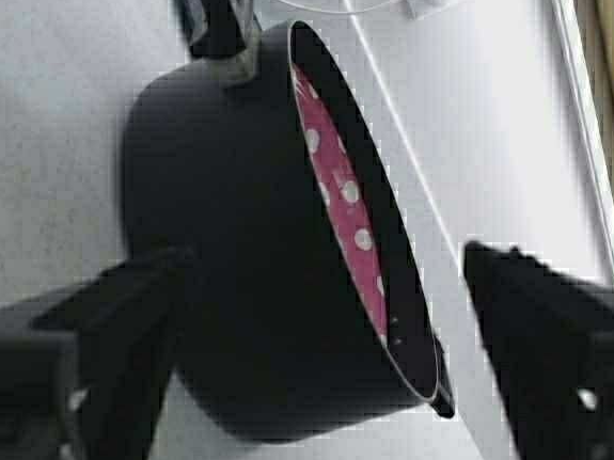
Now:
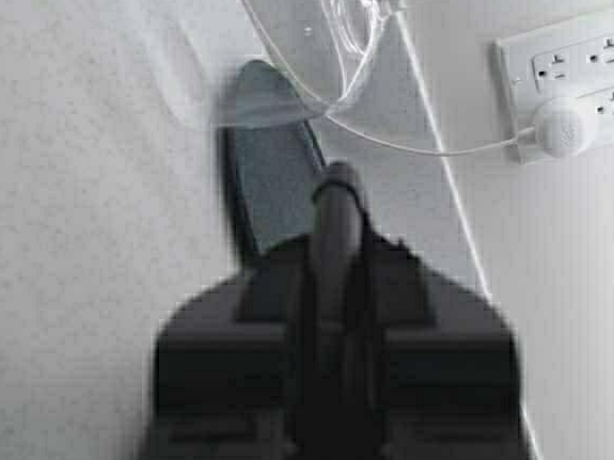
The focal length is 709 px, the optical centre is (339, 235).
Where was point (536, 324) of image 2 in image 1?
[439, 151]
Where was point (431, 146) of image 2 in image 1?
[341, 7]
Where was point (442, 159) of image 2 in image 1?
[352, 18]
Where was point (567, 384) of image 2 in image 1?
[469, 201]
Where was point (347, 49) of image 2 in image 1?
out of view
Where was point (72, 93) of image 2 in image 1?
out of view
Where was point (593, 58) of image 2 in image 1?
out of view
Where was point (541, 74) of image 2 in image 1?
out of view
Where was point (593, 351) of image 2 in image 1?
[486, 171]
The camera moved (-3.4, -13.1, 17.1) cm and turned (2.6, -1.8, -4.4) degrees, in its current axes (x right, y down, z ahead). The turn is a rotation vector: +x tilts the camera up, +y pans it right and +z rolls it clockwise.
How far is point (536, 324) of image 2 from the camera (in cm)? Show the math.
In image 1: (439, 151)
Lens distortion: small
With the camera's turn undone = (439, 151) rotated by (-2.6, 1.8, 4.4) degrees = (466, 192)
Parallax in y = 192 - 324 = -132 px
Pixels from centre = 192 - 235 = -43 px
Depth = (focal length × move down - pixels from centre × move ahead) / parallax = (709 × (-13.1) - (-43) × 17.1) / (-132) = (-9287.9 - (-735.3)) / (-132) = -8552.6 / (-132) = 64.8 cm
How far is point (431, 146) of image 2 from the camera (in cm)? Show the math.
In image 1: (341, 7)
Lens distortion: small
With the camera's turn undone = (341, 7) rotated by (-2.6, 1.8, 4.4) degrees = (379, 43)
Parallax in y = 43 - 146 = -103 px
Pixels from centre = 43 - 235 = -192 px
Depth = (focal length × move down - pixels from centre × move ahead) / parallax = (709 × (-13.1) - (-192) × 17.1) / (-103) = (-9287.9 - (-3283.2)) / (-103) = -6004.7 / (-103) = 58.3 cm
